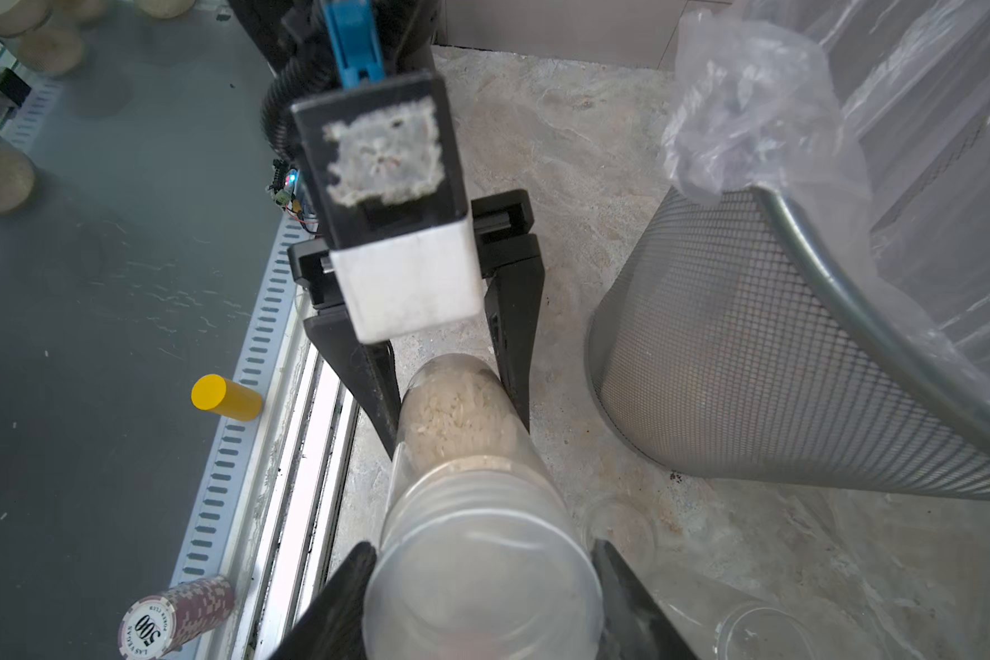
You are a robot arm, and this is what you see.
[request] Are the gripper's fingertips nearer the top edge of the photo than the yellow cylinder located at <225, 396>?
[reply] no
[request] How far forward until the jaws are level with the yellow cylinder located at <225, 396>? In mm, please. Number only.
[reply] 212
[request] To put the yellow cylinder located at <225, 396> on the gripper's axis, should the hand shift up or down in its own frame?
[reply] down
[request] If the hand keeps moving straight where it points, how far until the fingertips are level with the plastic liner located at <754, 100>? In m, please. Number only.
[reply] 0.095
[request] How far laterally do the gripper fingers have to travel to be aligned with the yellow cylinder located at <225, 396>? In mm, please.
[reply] 222 left
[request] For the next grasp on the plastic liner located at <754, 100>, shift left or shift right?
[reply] right
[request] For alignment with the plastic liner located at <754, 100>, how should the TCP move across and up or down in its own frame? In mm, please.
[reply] 99 right, then 101 up
